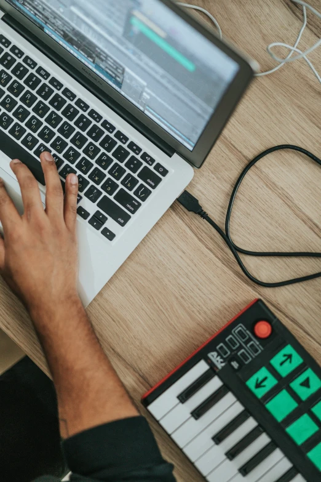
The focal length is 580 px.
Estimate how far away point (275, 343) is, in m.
0.629
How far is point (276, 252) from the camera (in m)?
0.671
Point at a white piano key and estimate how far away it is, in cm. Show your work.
Location: (206, 421)
Edge pixels: (176, 443), (238, 402)
Span in the image = √((238 - 176)² + (443 - 402)²) = 74 px
Actual span ≈ 8.0 cm
Depth = focal length · actual span / span in the image = 580 · 8.0 / 74 = 62.7 cm
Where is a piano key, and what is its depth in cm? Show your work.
Location: (190, 405)
Edge pixels: (163, 428), (220, 380)
Span in the image = √((220 - 163)² + (428 - 380)²) = 75 px
Actual span ≈ 7.9 cm
Depth = focal length · actual span / span in the image = 580 · 7.9 / 75 = 61.1 cm
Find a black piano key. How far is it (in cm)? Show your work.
Location: (210, 402)
Edge pixels: (193, 417), (227, 387)
Span in the image = √((227 - 193)² + (417 - 387)²) = 45 px
Actual span ≈ 4.8 cm
Depth = focal length · actual span / span in the image = 580 · 4.8 / 45 = 61.9 cm
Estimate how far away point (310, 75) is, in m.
0.706
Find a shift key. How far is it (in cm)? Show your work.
Location: (114, 210)
Edge pixels: (100, 199), (127, 222)
Span in the image = √((127 - 100)² + (222 - 199)²) = 35 px
Actual span ≈ 4.0 cm
Depth = focal length · actual span / span in the image = 580 · 4.0 / 35 = 66.3 cm
